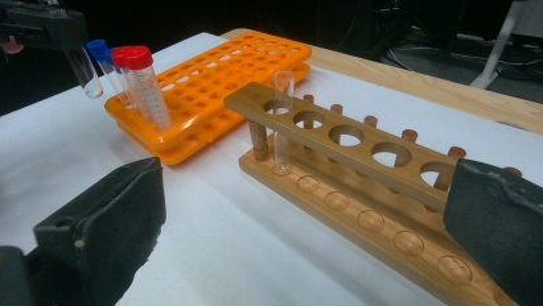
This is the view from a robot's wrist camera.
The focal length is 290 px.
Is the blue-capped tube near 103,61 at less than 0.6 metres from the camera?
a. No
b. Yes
b. Yes
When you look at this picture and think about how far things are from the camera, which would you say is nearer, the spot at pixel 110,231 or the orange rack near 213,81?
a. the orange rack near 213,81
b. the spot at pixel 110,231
b. the spot at pixel 110,231
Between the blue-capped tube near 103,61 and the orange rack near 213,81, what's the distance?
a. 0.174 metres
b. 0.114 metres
b. 0.114 metres
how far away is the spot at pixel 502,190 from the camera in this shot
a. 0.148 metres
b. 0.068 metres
b. 0.068 metres
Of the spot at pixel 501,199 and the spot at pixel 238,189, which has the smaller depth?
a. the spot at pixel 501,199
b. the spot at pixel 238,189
a. the spot at pixel 501,199
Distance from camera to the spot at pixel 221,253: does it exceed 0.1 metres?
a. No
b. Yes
b. Yes
